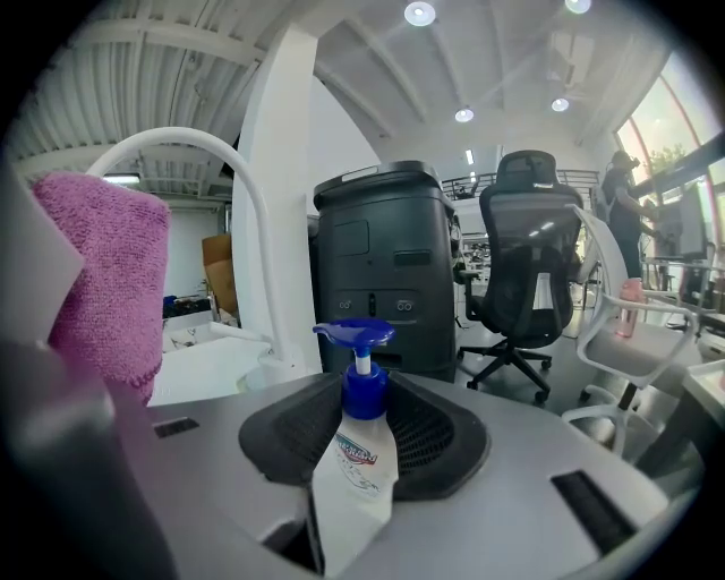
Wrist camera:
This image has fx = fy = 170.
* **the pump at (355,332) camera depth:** 10 cm
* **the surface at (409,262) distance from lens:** 55 cm
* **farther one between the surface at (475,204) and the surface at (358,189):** the surface at (475,204)
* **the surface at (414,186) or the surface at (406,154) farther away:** the surface at (406,154)
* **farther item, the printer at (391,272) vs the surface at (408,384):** the printer at (391,272)
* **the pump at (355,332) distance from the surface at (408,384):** 4 cm
